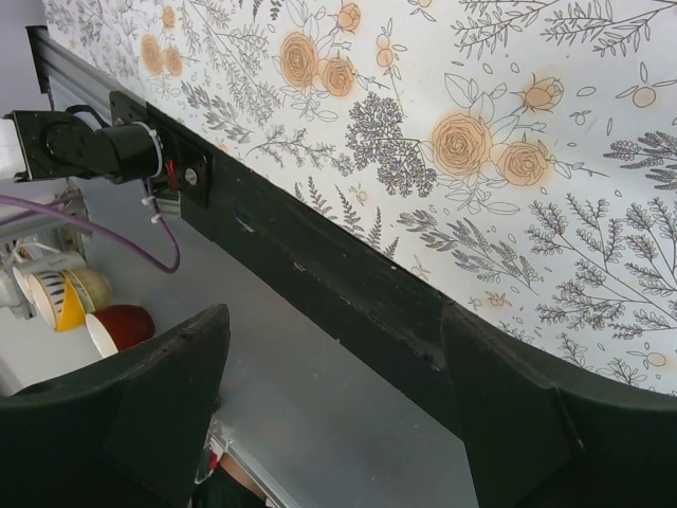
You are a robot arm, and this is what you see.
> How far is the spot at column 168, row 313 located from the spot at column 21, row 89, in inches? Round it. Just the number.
16
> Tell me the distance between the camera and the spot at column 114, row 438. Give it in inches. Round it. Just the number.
3
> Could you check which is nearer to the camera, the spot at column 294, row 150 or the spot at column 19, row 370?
spot at column 294, row 150
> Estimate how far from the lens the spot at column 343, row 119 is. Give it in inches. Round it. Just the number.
12
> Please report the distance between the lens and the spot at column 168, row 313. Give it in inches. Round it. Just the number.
27
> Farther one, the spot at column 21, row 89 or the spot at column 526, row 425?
spot at column 21, row 89
